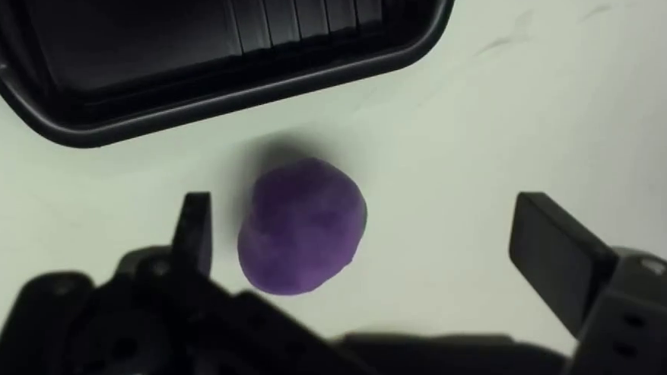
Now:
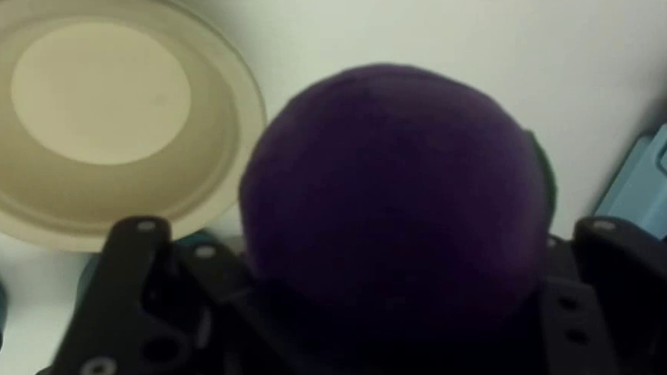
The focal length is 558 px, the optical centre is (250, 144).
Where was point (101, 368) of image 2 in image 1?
on the gripper
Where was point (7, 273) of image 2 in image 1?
out of view
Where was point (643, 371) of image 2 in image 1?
on the gripper
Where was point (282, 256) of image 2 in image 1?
on the gripper
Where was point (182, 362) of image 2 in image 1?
on the gripper
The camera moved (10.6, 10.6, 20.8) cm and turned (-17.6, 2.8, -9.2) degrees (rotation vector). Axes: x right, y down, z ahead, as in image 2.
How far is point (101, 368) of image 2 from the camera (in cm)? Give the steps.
Same point in image 1: it moves with the camera, so can't triangulate
Depth by eye ≈ 8.8 cm
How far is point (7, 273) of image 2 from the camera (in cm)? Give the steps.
Same point in image 1: out of view, so can't triangulate
Depth by eye ≈ 35.8 cm
